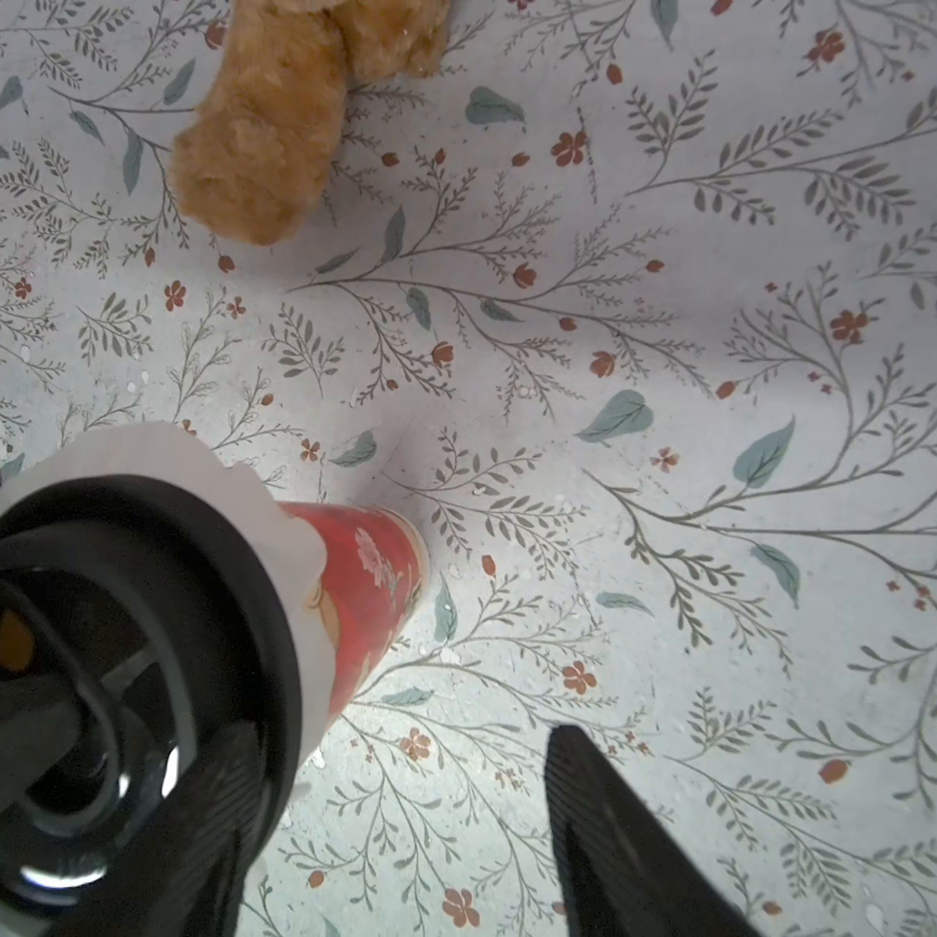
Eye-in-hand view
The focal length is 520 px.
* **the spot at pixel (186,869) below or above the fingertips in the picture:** Below
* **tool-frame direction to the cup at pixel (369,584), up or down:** Down
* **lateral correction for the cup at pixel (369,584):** Left: 0.012 meters
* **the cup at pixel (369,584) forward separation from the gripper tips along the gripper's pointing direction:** 0.085 meters
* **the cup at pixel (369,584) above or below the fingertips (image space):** Above
